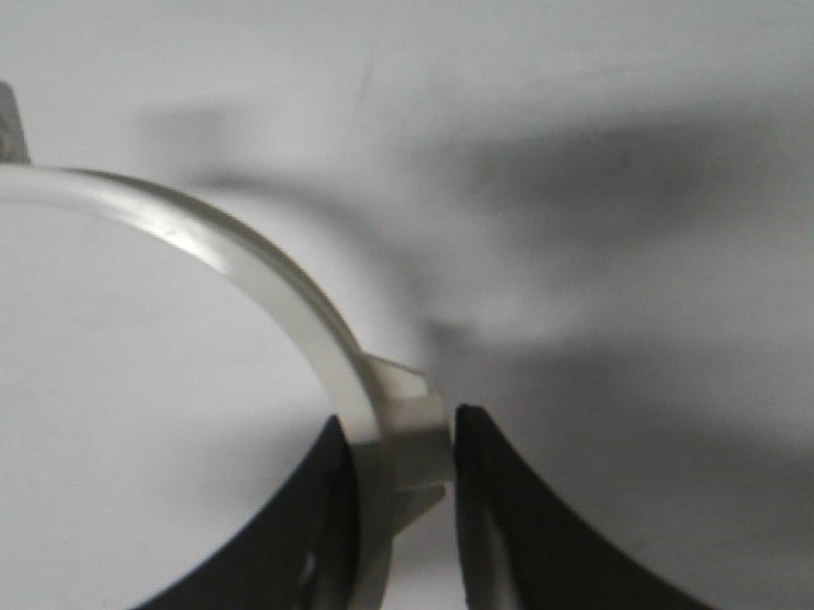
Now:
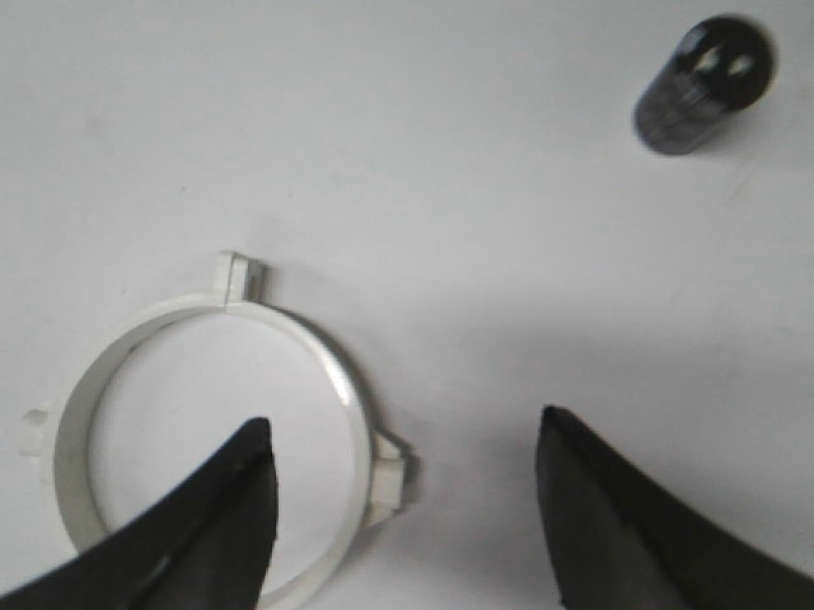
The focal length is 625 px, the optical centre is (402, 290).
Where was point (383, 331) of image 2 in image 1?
out of view
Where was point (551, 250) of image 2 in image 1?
[173, 65]
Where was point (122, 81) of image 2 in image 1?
out of view
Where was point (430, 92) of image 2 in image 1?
out of view
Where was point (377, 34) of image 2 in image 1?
out of view
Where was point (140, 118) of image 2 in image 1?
out of view
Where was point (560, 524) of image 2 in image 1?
on the gripper
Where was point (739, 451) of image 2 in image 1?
[515, 290]
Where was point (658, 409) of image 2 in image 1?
[388, 261]
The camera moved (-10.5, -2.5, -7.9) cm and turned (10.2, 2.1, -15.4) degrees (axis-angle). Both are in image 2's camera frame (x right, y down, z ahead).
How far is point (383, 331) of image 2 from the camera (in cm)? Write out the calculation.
Match in image 1: out of view, so can't triangulate
Depth by eye ≈ 24.0 cm
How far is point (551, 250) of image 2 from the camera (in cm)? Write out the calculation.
Match in image 1: (173, 65)
Lens distortion: small
Without the rotation = (173, 65) rotated by (-10.2, -2.1, 15.4) degrees = (211, 129)
Disparity in x = 211 − 551 = -340 px
Pixels from centre = 211 − 402 = -191 px
Depth = (focal length × move right − pixels from centre × move ahead) ÷ disparity = (625 × (-10.5) − (-191) × (-7.9)) ÷ (-340) = (-6562.5 − 1508.9) ÷ (-340) = -8071.4 ÷ (-340) = 23.7 cm
